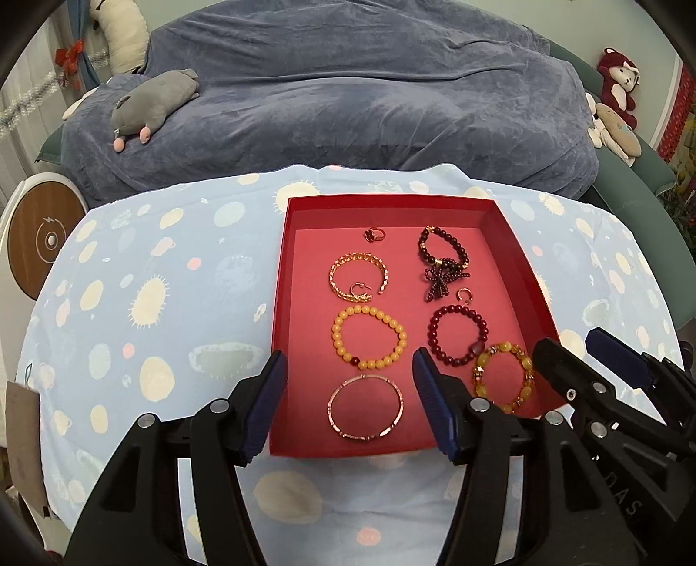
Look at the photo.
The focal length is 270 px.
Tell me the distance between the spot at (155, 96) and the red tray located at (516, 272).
112.9 cm
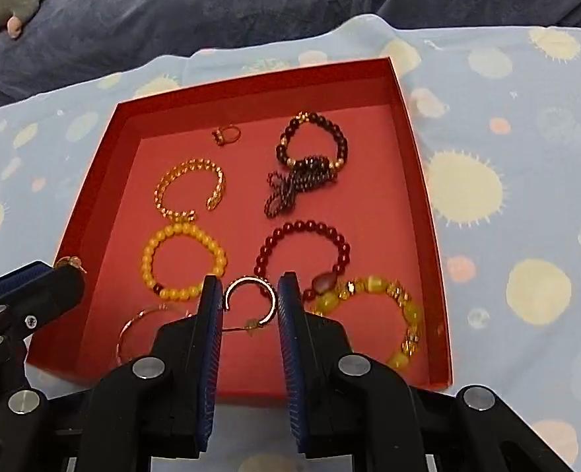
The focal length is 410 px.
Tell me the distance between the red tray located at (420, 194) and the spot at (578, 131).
18.4 cm
